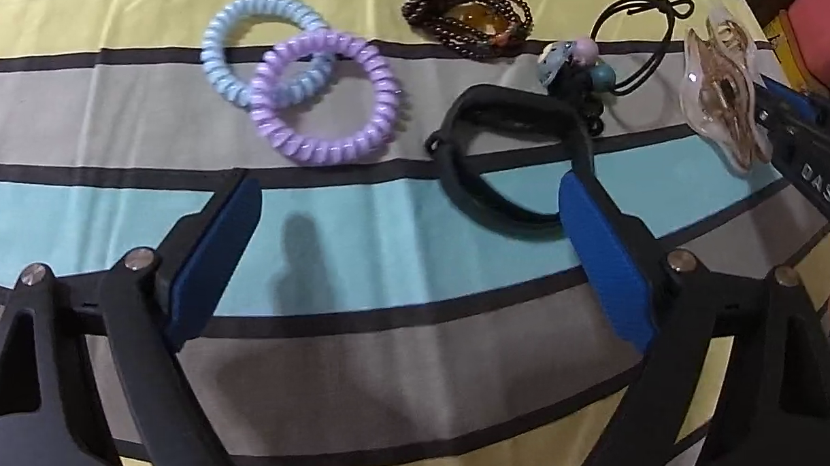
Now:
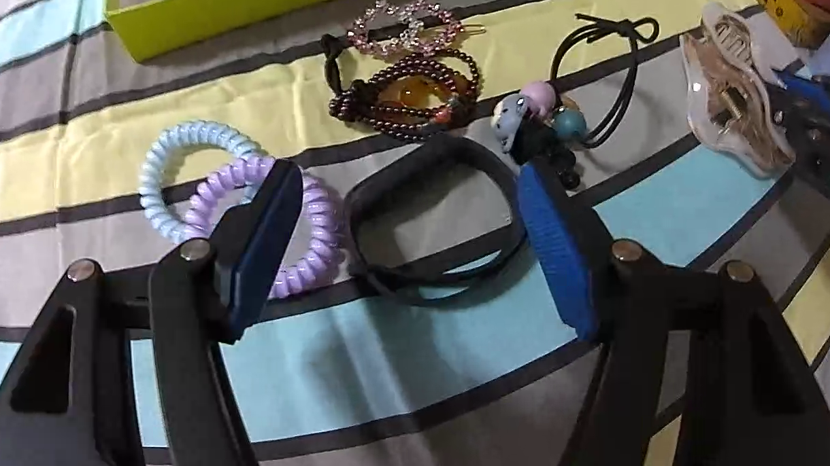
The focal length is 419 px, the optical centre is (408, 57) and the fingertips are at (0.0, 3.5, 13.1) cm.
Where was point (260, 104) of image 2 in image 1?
out of view
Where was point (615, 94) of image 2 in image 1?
[639, 69]
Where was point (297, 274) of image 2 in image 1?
[353, 143]
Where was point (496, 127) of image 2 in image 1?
[542, 62]
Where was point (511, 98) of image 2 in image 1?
[559, 42]
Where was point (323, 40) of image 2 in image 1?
out of view
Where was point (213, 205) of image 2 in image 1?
[279, 72]
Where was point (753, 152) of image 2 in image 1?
[733, 144]
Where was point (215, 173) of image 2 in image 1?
[283, 43]
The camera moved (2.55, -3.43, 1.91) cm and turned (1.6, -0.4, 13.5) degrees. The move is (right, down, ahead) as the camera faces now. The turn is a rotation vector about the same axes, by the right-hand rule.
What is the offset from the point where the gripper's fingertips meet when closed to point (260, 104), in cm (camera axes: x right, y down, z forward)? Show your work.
In image 1: out of view, so can't triangulate
Depth: about 16.6 cm
Right of the camera: about -6.1 cm
Down from the camera: about 1.9 cm
Offset = (right, down, depth) - fingertips = (-6.1, 1.9, 16.6) - (0.0, 3.5, 13.1) = (-6.1, -1.6, 3.5) cm
Between the fingers? no
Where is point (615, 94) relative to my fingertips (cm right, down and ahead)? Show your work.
In image 1: (639, 69)
Lens distortion: too large to triangulate
Depth: about 17.8 cm
Right of the camera: about 9.7 cm
Down from the camera: about 1.7 cm
Offset = (right, down, depth) - fingertips = (9.7, 1.7, 17.8) - (0.0, 3.5, 13.1) = (9.7, -1.8, 4.7) cm
Between the fingers? no
